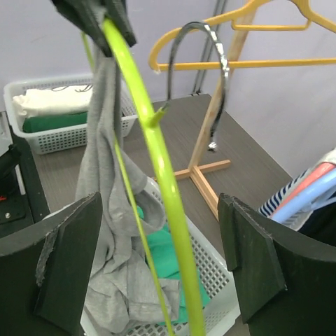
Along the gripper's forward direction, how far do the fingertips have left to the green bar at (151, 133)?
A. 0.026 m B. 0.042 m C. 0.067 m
B

